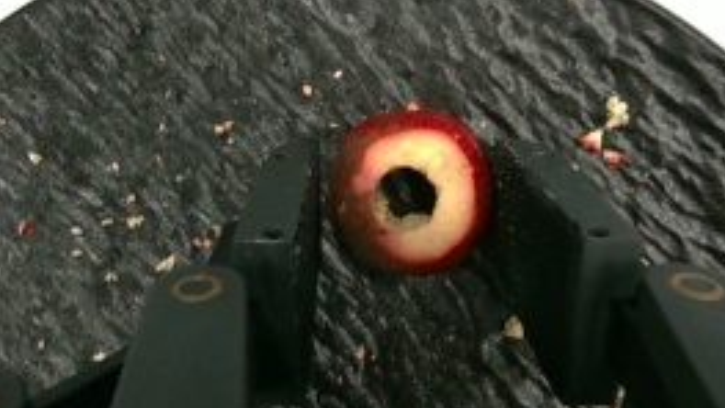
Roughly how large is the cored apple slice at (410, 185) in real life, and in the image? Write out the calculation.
Actual size ≈ 2.4 cm
Edges: (410, 108), (410, 274)
Apparent size = 274 − 108 = 166 px
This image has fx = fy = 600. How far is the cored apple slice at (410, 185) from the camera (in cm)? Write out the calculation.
Depth = focal length × actual size ÷ apparent size = 600 × 2.4 ÷ 166 = 8.7 cm
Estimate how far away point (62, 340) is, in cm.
11.5
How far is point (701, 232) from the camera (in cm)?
10.6
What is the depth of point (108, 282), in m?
0.117
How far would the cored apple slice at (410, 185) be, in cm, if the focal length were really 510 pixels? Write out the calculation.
Depth = focal length × actual size ÷ apparent size = 510 × 2.4 ÷ 166 = 7.4 cm
